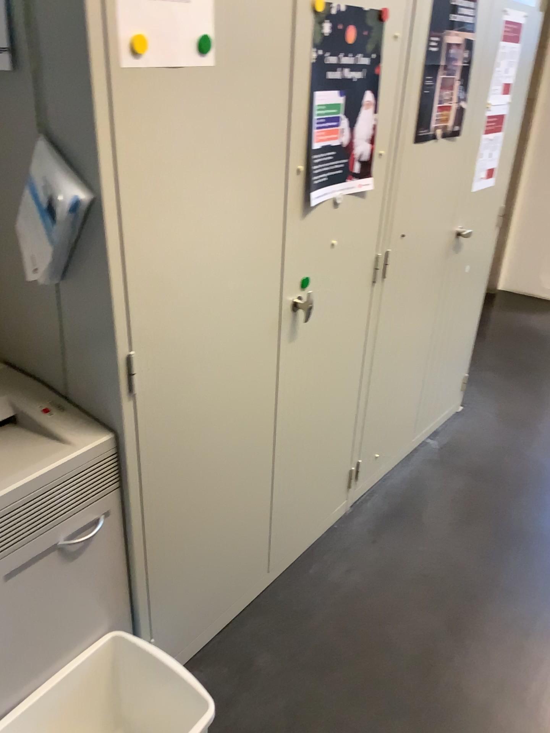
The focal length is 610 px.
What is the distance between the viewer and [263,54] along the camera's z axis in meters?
1.20

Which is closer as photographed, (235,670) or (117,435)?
(117,435)

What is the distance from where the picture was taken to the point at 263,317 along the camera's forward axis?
1490 millimetres

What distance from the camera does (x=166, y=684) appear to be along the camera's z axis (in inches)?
53.0

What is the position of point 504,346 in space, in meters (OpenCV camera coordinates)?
(1.42, -0.07, 3.76)

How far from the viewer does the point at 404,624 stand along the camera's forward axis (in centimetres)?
183

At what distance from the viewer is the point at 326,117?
141cm

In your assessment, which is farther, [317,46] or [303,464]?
[303,464]

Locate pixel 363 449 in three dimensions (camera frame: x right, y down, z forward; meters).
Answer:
(0.33, 0.34, 2.26)

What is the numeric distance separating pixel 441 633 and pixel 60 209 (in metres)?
1.58

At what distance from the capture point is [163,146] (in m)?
1.08

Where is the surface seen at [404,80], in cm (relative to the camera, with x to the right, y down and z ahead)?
(36, -77, 169)

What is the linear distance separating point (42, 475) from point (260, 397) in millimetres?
626

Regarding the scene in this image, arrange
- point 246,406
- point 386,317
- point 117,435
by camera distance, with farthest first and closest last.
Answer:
point 386,317
point 246,406
point 117,435

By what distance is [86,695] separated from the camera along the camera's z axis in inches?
54.2

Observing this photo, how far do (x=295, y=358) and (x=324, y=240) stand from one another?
12.8 inches

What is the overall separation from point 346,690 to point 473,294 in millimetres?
1632

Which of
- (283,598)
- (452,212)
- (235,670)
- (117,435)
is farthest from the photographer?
(452,212)

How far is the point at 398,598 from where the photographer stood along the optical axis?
1.91m

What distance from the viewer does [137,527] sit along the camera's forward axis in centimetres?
136

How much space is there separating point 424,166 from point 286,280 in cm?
76

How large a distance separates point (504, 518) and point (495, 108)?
1551 millimetres

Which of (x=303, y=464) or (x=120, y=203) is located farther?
(x=303, y=464)
